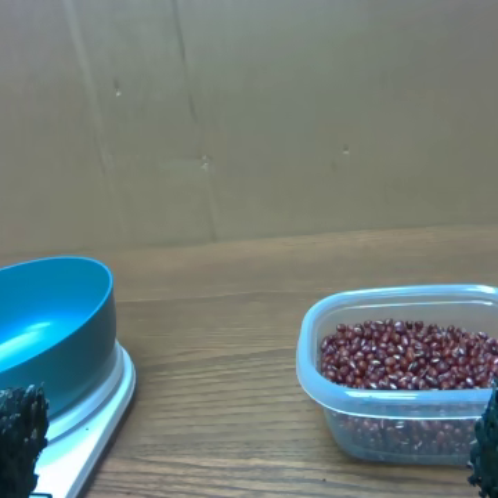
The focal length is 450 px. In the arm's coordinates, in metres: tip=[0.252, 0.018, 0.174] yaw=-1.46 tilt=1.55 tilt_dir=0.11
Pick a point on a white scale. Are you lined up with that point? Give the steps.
White scale: at (98, 407)
Spot straight below the gripper: below the picture
Offset right in the picture ≈ -0.148 m
Offset up in the picture ≈ 0.176 m
Picture right, in the arm's axes = (cos(yaw), sin(yaw)) = (cos(-1.46), sin(-1.46)) = (0.111, -0.994)
Picture up, in the arm's axes = (-sin(yaw), cos(yaw)) = (0.994, 0.111)
Move = offset right · picture right + offset up · picture up = -0.148 · (0.111, -0.994) + 0.176 · (0.994, 0.111) = (0.159, 0.167) m
Target = tip + move = (0.252, 0.018) + (0.159, 0.167) = (0.411, 0.185) m
Distance to move = √(0.159² + 0.167²) = 0.231 m
Lined up (within 0.02 m)? 0.231 ≥ 0.02, so no
